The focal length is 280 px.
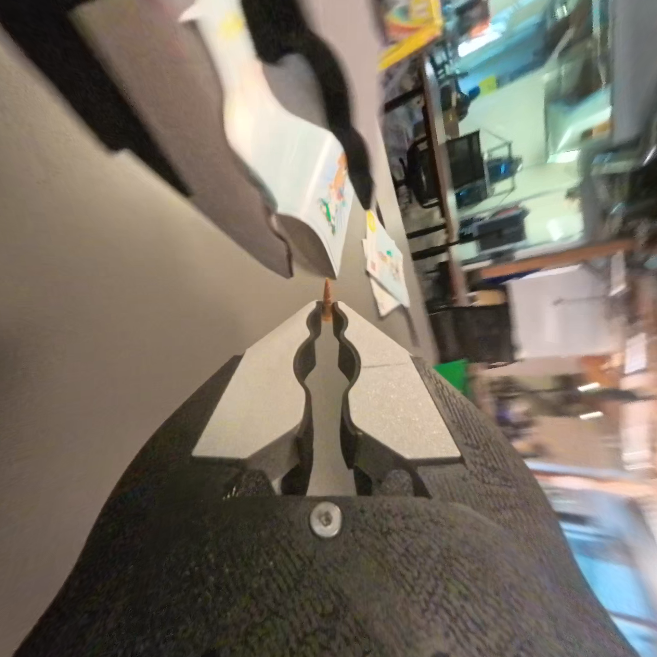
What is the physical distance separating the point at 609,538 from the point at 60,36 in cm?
753.8

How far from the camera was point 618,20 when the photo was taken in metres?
3.04

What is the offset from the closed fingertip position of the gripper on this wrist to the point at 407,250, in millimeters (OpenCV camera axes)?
(189, -173, 509)

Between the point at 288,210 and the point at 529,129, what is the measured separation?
264.30 inches

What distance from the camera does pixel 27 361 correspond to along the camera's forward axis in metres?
0.11

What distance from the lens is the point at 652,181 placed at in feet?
12.26

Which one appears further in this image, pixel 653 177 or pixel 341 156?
pixel 653 177

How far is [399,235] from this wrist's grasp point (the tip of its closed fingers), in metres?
0.54

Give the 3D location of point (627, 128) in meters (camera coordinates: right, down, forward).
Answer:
(3.622, -2.420, 3.340)

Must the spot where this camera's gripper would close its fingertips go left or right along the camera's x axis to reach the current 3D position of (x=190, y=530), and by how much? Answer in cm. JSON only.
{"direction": "left", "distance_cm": 2.4}

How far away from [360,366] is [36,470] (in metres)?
0.14

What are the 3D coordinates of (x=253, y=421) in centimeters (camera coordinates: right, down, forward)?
(-2.0, 2.5, 7.3)

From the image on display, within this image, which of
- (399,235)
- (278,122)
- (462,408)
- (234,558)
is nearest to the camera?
(234,558)

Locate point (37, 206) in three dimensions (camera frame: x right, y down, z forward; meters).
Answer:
(-0.127, -0.053, 0.120)

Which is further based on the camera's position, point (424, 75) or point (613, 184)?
point (613, 184)

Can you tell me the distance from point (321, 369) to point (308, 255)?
0.12m

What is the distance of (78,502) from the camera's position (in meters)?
0.12

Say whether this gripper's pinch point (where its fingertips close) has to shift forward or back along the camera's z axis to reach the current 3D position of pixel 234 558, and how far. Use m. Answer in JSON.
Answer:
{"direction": "back", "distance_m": 0.108}

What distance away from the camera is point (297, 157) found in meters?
0.29

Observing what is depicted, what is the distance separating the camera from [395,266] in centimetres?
55.5

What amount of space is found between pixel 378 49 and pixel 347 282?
0.28 meters

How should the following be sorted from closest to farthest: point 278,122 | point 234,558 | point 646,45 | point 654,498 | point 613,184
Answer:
point 234,558 < point 278,122 < point 646,45 < point 613,184 < point 654,498

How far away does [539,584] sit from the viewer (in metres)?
0.04

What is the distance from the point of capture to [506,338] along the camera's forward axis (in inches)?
74.26

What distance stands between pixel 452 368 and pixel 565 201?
6.33m

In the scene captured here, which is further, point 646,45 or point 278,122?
point 646,45

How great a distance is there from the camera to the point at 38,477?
111mm
